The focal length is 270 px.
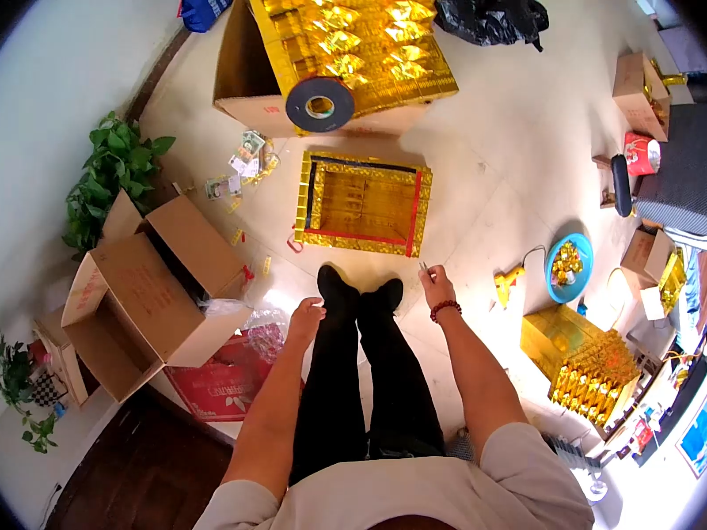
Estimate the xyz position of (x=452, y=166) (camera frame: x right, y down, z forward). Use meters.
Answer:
(0.391, -0.388, 0.970)

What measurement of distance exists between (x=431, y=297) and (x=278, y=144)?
813 mm

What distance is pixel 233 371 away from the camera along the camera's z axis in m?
1.284

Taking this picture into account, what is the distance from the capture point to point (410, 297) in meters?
1.144

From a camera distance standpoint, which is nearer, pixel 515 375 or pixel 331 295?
pixel 331 295

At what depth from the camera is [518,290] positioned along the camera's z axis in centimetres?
112.8

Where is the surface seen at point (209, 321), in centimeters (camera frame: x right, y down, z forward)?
(-50.1, 19.4, 83.6)

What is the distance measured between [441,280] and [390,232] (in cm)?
46.8

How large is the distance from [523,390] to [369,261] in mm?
1413

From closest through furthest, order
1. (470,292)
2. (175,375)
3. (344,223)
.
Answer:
(344,223), (470,292), (175,375)

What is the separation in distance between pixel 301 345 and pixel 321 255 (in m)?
0.618

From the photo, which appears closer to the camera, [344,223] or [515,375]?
[344,223]

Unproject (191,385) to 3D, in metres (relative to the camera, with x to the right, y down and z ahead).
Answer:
(-0.989, 0.732, 1.324)

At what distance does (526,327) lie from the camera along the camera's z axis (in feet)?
3.779

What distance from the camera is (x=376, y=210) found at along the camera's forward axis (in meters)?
1.025

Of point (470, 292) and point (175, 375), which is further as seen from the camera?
point (175, 375)

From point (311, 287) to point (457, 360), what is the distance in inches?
30.25

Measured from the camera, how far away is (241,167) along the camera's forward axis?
3.043ft

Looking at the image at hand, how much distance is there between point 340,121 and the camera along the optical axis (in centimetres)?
43.4

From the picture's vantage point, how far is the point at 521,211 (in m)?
1.052

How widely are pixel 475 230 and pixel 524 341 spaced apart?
667mm

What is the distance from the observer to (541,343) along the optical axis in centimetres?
102.0

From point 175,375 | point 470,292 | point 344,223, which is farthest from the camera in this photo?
point 175,375
